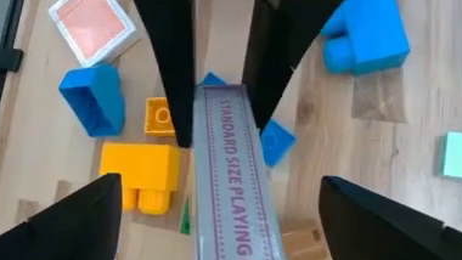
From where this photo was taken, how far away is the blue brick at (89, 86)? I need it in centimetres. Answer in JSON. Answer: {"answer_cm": 33.1}
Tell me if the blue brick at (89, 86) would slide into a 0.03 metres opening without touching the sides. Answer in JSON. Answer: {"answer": false}
